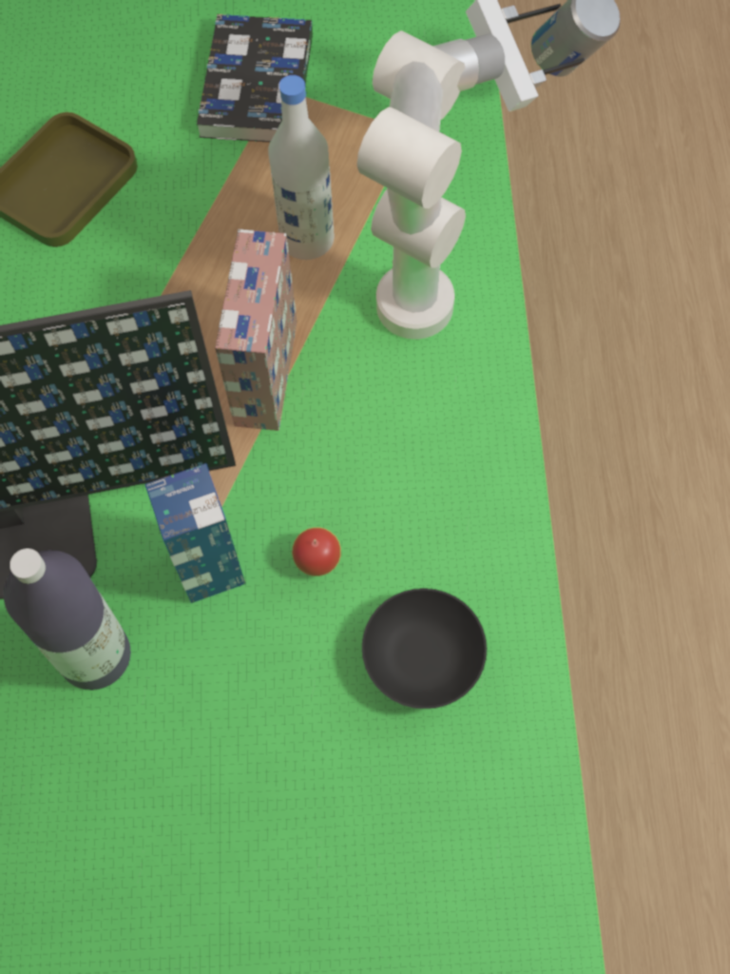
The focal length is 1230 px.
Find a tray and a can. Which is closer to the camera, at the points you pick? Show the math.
Tray: at (64, 178), depth ≈ 177.3 cm
Can: at (574, 33), depth ≈ 158.5 cm
Comparison: 158.5 < 177.3
Answer: can
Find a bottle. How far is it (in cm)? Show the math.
Pixel: (67, 618)
Edges: (34, 644), (96, 590)
Span in pixels = √((96 − 34)² + (644 − 590)²) = 82 px
Real span ≈ 8.7 cm
Distance = focal length × real span / span in pixels = 1230 × 8.7 / 82 = 130.5 cm
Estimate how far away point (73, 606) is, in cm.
125.6
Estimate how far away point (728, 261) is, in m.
2.66
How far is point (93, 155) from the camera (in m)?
1.79
